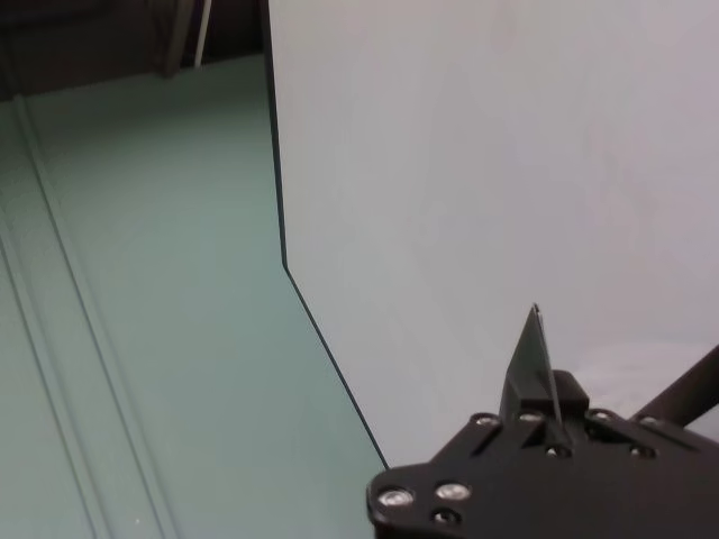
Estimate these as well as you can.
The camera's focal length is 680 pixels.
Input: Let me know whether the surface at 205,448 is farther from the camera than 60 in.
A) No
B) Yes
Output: A) No
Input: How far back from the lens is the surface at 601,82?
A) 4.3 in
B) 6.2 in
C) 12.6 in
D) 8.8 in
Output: D) 8.8 in
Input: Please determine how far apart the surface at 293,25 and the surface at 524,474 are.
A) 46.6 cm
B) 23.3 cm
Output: A) 46.6 cm
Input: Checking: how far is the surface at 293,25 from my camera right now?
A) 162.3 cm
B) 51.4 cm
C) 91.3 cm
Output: B) 51.4 cm
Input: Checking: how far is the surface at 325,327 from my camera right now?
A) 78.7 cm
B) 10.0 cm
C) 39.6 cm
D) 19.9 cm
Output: A) 78.7 cm
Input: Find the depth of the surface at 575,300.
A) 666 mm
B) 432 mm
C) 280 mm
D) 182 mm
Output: C) 280 mm
